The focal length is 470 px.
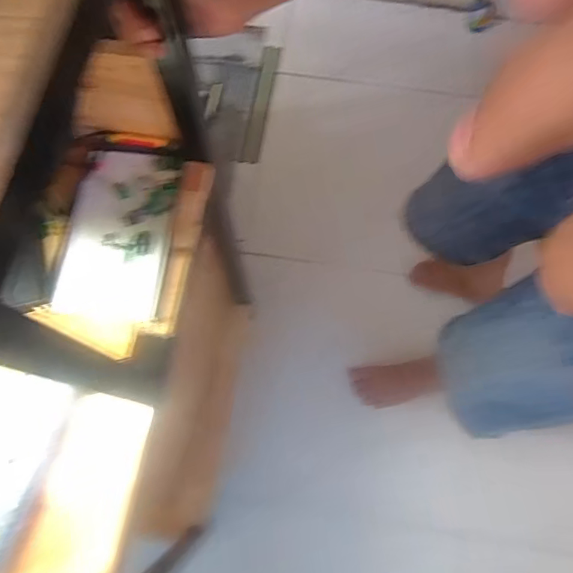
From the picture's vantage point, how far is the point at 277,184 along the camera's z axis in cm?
120.6

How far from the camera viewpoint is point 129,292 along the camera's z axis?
0.458 m

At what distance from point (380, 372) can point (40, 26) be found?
95.2 centimetres

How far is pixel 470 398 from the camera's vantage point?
644 millimetres

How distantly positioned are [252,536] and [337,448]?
0.243 metres

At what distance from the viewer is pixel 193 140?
1.362 m

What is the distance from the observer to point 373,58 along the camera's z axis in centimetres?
127.5

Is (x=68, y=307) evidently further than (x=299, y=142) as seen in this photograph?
No

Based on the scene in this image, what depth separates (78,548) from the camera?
391 mm

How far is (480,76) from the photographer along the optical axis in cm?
124.9

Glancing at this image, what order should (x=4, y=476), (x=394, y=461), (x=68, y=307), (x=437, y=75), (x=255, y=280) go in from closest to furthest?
1. (x=4, y=476)
2. (x=68, y=307)
3. (x=394, y=461)
4. (x=255, y=280)
5. (x=437, y=75)

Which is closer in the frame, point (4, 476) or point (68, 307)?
point (4, 476)

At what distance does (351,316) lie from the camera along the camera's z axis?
1.105 metres

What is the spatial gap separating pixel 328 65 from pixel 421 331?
751 mm

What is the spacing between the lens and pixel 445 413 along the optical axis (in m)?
1.014

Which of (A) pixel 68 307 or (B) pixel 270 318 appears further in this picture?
(B) pixel 270 318

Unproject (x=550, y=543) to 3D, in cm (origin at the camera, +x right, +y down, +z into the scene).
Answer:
(50.1, 48.7, 89.4)

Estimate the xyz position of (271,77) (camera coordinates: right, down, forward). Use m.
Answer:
(-0.041, -0.558, 1.255)

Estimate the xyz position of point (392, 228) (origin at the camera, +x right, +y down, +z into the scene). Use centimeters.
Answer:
(26.5, -14.4, 117.3)

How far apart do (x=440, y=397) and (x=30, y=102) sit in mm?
991

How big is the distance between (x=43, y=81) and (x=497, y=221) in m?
0.565

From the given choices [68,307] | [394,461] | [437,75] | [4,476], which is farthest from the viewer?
[437,75]

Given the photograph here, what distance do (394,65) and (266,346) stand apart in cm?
83.2
